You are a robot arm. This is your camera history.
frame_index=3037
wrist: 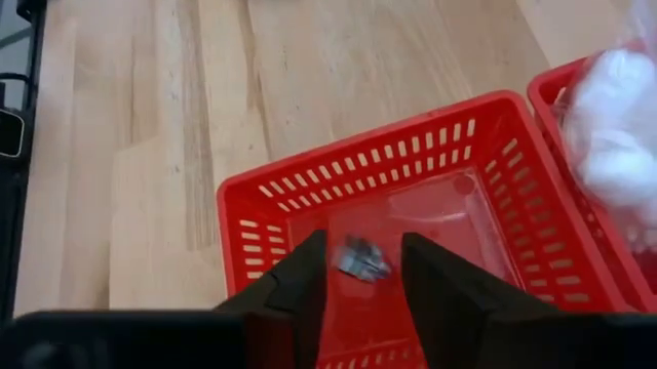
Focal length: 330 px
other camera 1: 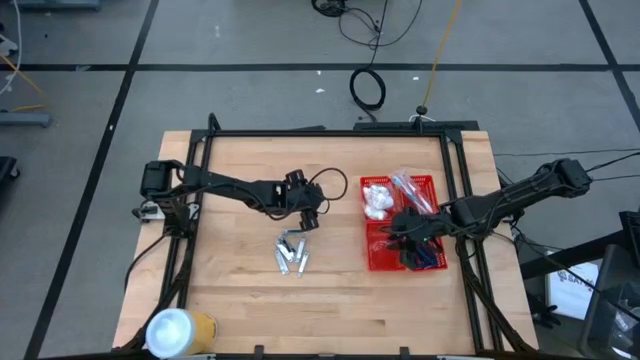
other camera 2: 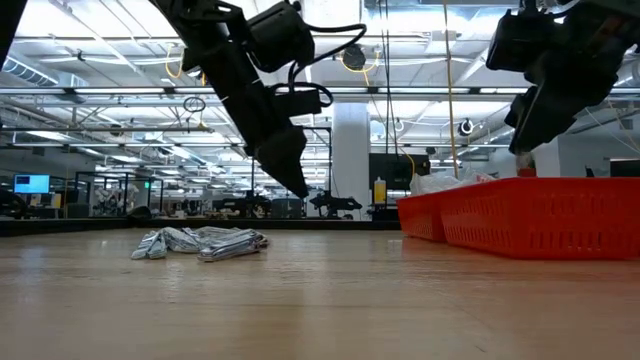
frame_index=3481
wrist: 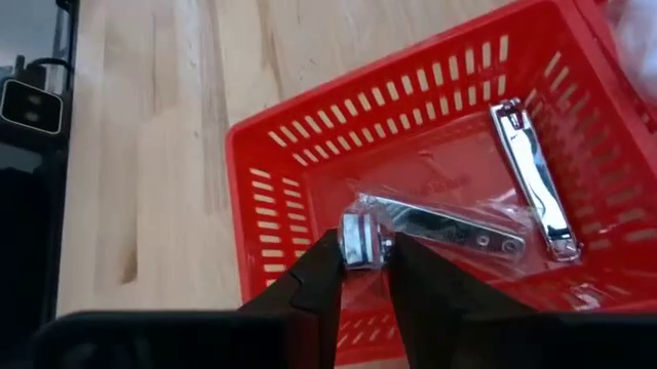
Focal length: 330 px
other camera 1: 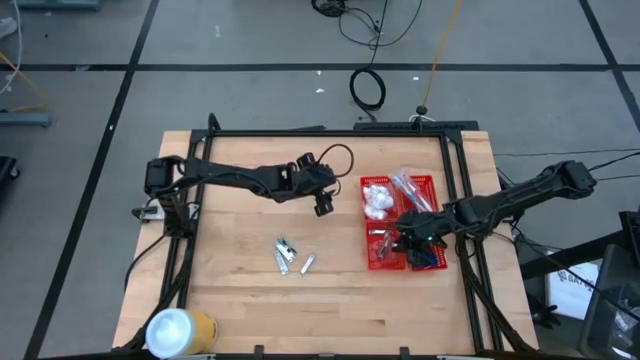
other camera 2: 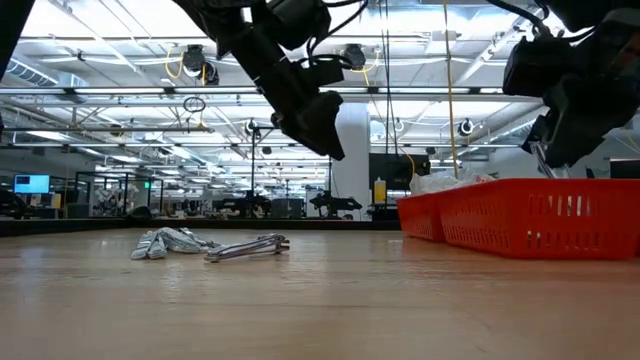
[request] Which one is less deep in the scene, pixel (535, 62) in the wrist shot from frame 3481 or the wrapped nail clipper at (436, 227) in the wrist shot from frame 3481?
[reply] pixel (535, 62) in the wrist shot from frame 3481
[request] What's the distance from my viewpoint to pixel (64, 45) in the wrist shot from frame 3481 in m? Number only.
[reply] 0.363
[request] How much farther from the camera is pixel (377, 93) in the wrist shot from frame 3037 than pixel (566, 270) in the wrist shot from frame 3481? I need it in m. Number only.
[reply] 0.088
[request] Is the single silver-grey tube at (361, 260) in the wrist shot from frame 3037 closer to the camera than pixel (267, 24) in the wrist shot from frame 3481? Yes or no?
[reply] Yes.
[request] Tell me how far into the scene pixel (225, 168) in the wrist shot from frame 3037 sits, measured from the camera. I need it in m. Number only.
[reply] 0.242
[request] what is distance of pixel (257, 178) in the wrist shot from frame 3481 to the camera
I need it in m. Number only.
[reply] 0.167
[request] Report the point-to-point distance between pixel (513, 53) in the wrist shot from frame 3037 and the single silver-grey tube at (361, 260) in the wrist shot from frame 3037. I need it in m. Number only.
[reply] 0.162
